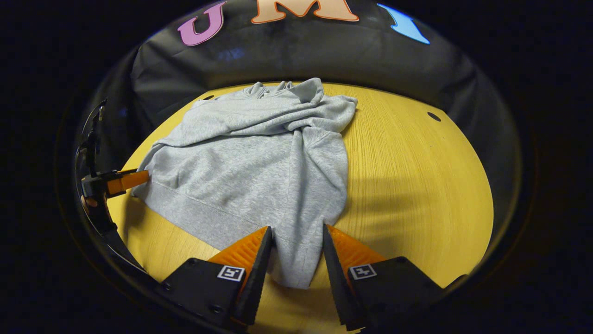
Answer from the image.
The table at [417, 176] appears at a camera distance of 0.174 m.
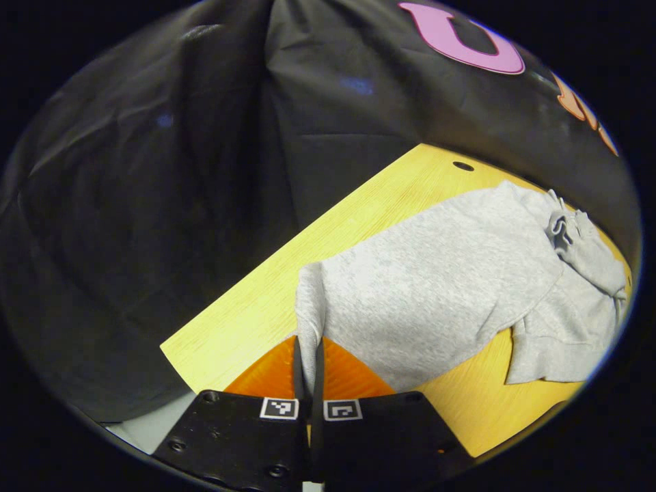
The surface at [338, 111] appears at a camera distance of 0.492 m.
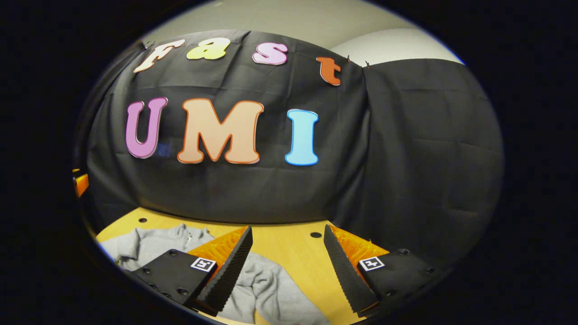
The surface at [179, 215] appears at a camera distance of 0.544 m.
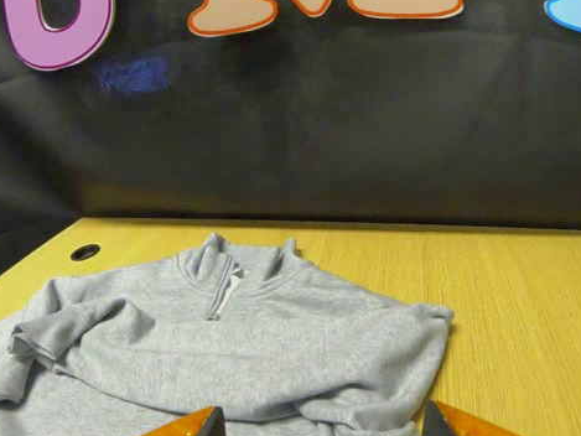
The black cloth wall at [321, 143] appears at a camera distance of 0.551 m.
